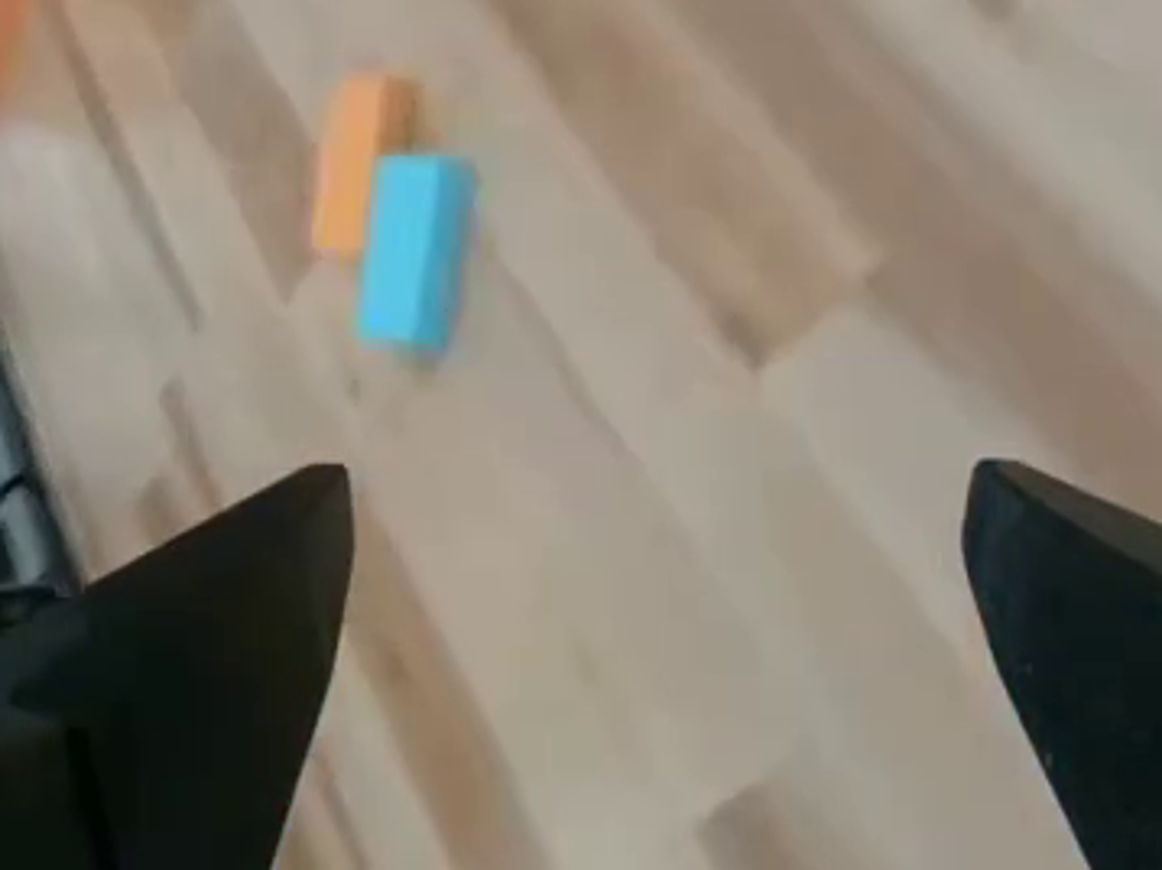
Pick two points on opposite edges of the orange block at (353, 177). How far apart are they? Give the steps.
True span ≈ 6.1 cm
Edge pixels: (331, 250), (384, 77)
Apparent span = √((384 − 331)² + (250 − 77)²) = 181 px
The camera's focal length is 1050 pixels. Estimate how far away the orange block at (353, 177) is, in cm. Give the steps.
Distance = focal length × true span / apparent span = 1050 × 6.1 / 181 = 35.4 cm
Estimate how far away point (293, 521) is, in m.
0.089
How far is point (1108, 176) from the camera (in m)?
0.222
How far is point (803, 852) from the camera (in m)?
0.255
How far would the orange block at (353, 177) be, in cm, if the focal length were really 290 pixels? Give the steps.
Distance = focal length × true span / apparent span = 290 × 6.1 / 181 = 9.8 cm
